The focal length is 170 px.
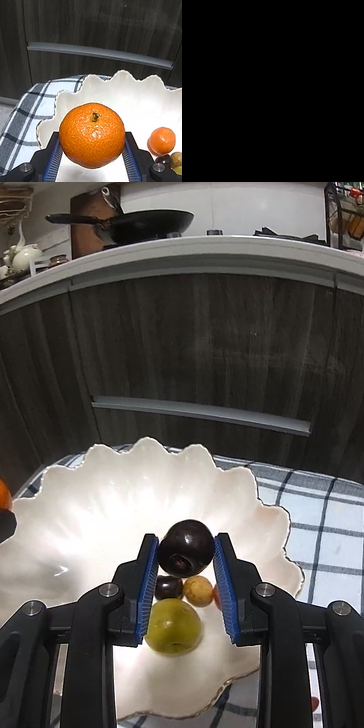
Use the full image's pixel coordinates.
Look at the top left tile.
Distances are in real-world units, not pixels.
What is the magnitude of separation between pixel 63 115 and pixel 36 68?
513 millimetres

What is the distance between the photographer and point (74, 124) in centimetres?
10.2

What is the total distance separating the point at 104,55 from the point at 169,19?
0.889ft

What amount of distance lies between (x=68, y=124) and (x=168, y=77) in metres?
0.622

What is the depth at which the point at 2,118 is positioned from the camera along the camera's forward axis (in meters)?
0.845

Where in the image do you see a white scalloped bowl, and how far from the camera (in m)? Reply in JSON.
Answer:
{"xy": [121, 96], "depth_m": 0.290}

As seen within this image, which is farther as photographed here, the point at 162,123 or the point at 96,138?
the point at 162,123

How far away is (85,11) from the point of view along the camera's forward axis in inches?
20.10

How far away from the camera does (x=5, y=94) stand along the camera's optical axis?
2.707 ft

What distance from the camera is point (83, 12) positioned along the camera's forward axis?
0.513 metres

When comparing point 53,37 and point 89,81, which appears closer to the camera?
point 89,81

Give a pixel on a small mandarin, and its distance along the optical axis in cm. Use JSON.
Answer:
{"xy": [162, 140], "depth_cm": 22.4}

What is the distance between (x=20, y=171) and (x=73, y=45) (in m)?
0.571

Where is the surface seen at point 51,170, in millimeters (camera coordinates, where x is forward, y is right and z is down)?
(84, -22, 44)

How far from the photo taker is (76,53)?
0.614m

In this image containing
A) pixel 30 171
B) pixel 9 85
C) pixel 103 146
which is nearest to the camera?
pixel 30 171

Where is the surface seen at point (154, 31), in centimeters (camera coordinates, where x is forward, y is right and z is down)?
(52.2, 21.8, -20.7)

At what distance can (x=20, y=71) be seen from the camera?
709mm

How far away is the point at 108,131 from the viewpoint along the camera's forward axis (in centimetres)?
9.9
